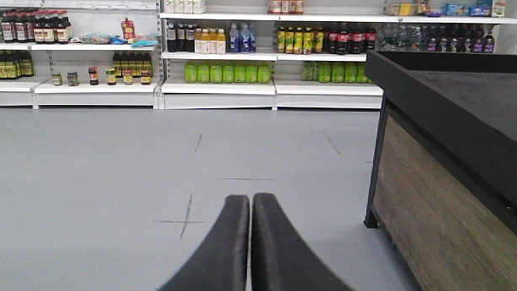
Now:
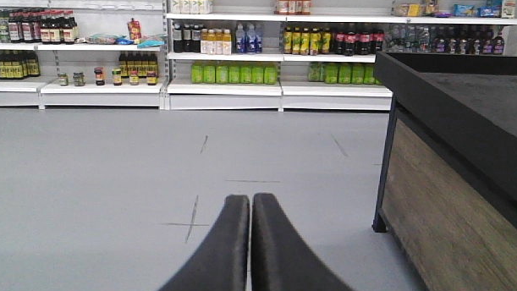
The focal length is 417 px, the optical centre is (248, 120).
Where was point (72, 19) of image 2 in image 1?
[65, 18]
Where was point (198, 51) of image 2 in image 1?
[192, 50]
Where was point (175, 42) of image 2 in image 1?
[169, 42]
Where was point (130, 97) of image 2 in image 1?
[124, 97]
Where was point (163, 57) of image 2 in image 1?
[157, 56]
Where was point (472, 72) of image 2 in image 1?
[461, 70]
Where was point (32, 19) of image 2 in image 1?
[26, 18]
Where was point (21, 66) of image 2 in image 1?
[15, 66]
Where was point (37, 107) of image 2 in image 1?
[31, 106]
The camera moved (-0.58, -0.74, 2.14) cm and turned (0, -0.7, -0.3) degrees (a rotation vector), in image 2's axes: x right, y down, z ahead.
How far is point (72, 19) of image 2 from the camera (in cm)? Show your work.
Same point in image 1: (65, 18)
Lens distortion: small
Without the rotation = (65, 18) rotated by (0, 0.7, 0.3) degrees = (72, 18)
Disparity in y = 18 - 19 = -1 px, too small to triangulate
Estimated depth ≈ 318.7 cm
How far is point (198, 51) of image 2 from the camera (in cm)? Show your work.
Same point in image 1: (192, 50)
Lens distortion: small
Without the rotation = (192, 50) rotated by (0, 0.7, 0.3) degrees = (198, 50)
Disparity in y = 50 - 51 = -1 px, too small to triangulate
Estimated depth ≈ 321.4 cm
